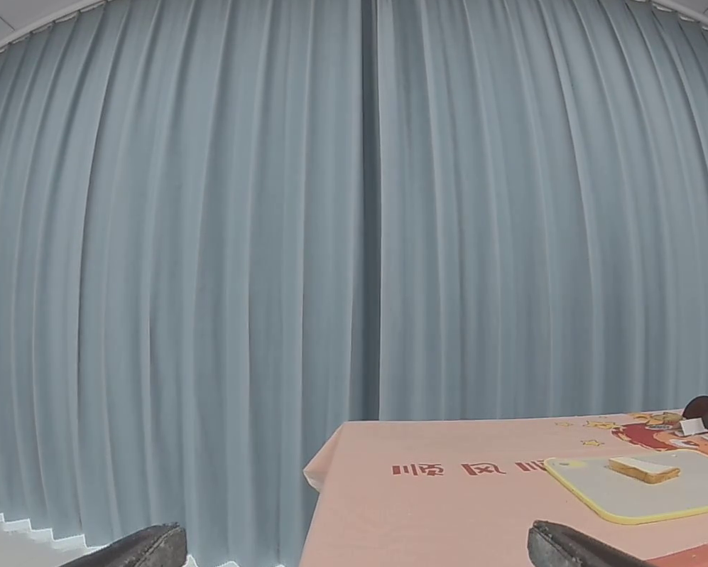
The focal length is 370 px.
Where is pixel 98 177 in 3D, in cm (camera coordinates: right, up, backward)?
(-109.6, 49.7, -142.4)

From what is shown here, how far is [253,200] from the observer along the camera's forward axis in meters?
1.355

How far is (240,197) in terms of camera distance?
1.368 m

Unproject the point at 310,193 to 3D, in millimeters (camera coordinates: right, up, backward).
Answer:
(-155, 328, -1355)

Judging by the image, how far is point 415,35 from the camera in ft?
4.867

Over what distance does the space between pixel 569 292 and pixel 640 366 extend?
42.5 centimetres

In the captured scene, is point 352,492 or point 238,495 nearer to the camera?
point 352,492

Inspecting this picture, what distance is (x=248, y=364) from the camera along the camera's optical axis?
1.263 m

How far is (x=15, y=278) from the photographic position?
135.6 cm

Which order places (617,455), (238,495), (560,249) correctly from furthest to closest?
(560,249)
(238,495)
(617,455)

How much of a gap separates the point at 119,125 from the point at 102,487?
1.580 meters

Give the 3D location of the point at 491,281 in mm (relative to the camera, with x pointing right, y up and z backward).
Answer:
(484, 15, -1290)

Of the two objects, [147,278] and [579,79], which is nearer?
[147,278]

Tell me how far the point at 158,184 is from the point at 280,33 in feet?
2.806

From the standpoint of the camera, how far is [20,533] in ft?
3.809

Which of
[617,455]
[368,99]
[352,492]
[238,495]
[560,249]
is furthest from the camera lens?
[368,99]

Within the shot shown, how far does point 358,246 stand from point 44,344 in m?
1.408

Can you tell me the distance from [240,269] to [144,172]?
63.9 centimetres

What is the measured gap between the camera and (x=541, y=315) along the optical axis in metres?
1.263

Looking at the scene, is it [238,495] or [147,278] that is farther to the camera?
[147,278]

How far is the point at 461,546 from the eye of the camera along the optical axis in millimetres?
237

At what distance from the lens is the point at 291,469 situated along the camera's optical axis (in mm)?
1187

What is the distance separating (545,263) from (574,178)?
0.399 meters
